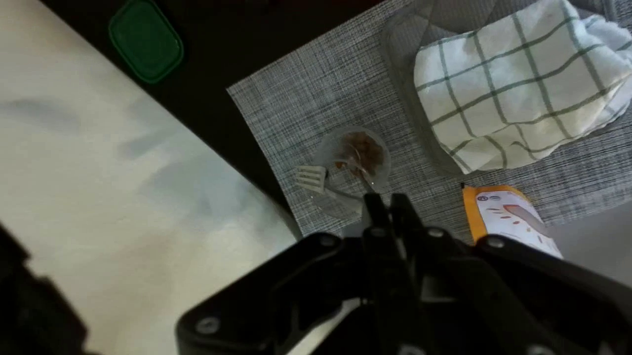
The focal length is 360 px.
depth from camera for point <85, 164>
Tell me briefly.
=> 0.377 metres, roughly.
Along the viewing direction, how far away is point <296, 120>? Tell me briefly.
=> 0.468 metres from the camera.
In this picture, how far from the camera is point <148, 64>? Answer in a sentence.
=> It's 0.488 metres away.
